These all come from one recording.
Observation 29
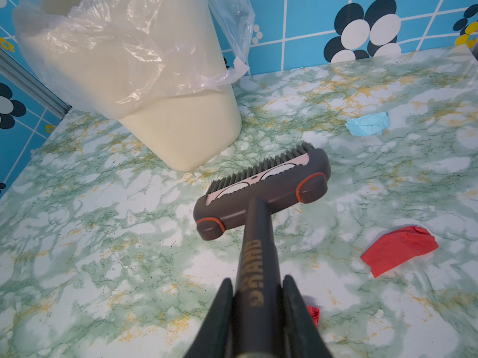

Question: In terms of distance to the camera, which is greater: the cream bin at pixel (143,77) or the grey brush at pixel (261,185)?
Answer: the cream bin

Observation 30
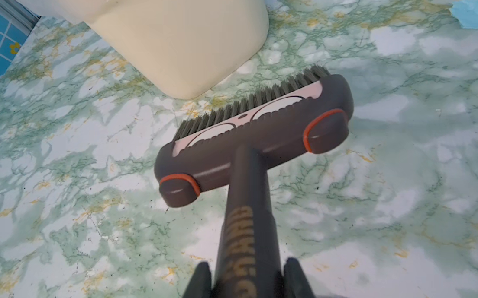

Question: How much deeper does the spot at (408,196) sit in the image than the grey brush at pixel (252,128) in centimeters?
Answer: about 10.1 cm

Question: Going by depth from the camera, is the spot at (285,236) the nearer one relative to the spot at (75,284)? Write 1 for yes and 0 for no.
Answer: 1

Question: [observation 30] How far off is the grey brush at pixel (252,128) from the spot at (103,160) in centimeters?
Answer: about 33.0 cm

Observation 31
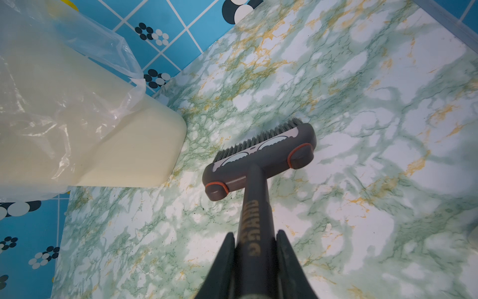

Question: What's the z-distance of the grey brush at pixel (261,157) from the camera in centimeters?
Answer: about 17.2 cm

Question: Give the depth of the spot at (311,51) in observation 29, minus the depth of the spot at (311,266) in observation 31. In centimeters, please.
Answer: 23.0 cm

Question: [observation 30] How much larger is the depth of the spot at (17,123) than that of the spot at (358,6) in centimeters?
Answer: about 19.0 cm

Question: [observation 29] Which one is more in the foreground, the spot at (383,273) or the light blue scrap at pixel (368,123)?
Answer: the spot at (383,273)

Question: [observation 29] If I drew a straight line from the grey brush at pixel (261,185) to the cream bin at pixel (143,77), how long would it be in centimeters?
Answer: about 19.1 cm

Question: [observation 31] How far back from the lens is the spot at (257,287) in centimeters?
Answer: about 6.1 cm

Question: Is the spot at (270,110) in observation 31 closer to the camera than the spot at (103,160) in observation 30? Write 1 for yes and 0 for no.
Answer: 1

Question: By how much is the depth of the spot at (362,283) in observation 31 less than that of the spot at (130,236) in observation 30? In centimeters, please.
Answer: 15.5 cm

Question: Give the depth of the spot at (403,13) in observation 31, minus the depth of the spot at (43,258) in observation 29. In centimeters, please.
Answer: -17.3 cm

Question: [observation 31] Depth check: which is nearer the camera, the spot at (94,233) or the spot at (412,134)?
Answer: the spot at (412,134)

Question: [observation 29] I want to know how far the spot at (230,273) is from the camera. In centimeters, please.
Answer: about 30.5 cm

